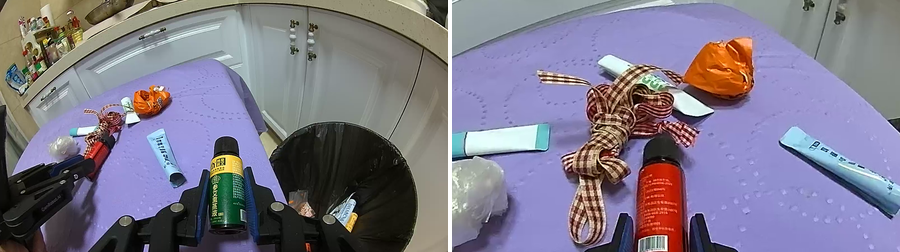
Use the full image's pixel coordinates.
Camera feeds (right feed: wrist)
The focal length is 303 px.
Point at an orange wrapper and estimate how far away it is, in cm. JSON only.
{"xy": [722, 71], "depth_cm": 18.5}
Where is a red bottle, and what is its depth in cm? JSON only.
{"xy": [660, 204], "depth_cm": 12.6}
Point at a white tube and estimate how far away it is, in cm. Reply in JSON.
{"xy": [690, 103], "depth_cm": 19.5}
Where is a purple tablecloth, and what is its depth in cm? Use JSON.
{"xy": [784, 250], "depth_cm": 13.3}
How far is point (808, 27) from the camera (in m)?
0.567
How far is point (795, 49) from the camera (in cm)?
27.8
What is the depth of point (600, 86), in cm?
17.2
